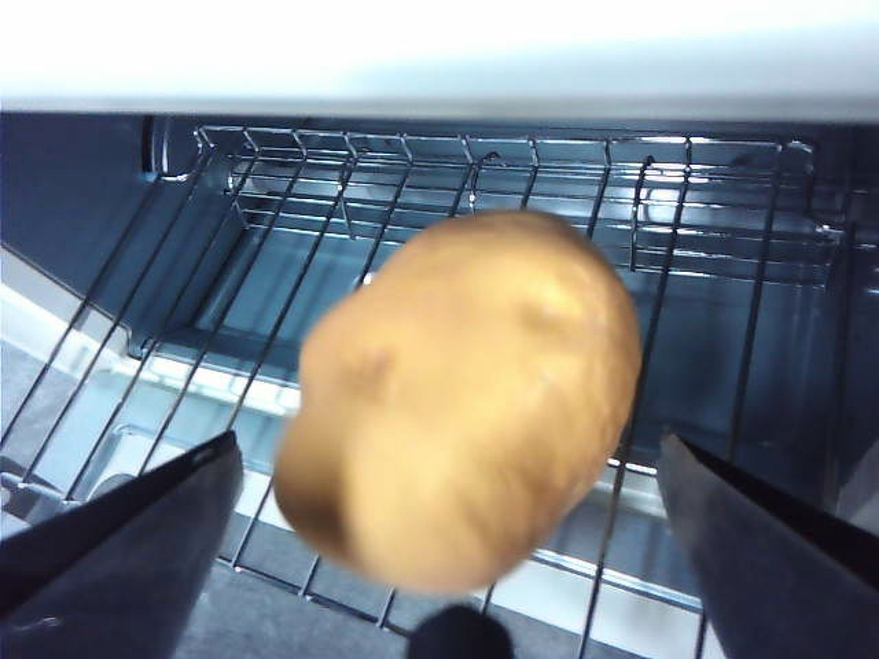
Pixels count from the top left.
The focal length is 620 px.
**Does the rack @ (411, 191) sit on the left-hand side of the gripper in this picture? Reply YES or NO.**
YES

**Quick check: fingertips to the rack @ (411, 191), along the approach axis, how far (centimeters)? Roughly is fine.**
16 cm

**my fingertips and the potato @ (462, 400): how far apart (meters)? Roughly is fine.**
0.04 m

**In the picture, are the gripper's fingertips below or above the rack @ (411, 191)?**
below

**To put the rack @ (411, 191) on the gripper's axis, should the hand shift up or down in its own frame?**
up

